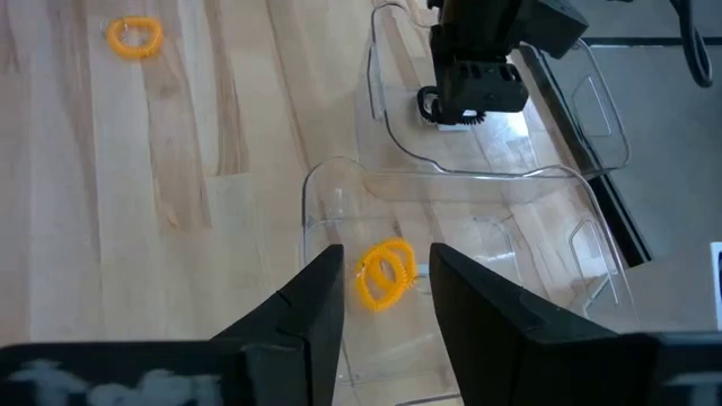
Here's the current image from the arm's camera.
Question: The orange spring keychain near (385, 252): how wide? Use inches. Just the number.
Answer: 2.7

Question: Depth to the orange spring keychain near (385, 252), please. Use inches. Just the number.
Answer: 13.4

